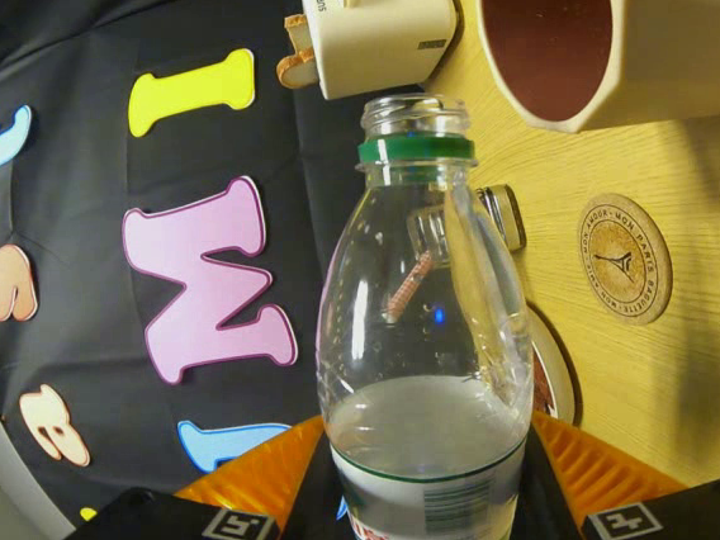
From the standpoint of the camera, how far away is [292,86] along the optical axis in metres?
0.47

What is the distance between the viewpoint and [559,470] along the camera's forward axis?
3.63 inches

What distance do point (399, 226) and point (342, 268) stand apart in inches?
0.76

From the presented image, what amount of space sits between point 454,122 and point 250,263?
2.094 feet

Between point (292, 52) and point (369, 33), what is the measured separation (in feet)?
1.52

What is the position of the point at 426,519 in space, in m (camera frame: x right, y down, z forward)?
(0.014, 0.081, 0.096)

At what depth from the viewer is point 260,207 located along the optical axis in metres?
0.70

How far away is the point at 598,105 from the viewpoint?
85 mm

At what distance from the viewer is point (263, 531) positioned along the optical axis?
70mm

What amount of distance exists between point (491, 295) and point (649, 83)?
7.7 centimetres

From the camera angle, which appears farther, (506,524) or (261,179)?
(261,179)

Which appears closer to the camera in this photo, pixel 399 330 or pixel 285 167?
pixel 399 330

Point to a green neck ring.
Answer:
[417,150]

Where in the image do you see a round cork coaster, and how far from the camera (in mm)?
(625, 257), 243 mm

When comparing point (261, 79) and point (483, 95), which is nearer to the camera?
point (483, 95)

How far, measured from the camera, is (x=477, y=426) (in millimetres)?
94

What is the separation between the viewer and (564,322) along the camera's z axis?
14.60 inches

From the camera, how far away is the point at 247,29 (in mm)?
733

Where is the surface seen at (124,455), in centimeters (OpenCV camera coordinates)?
(-53.6, 46.1, 71.2)
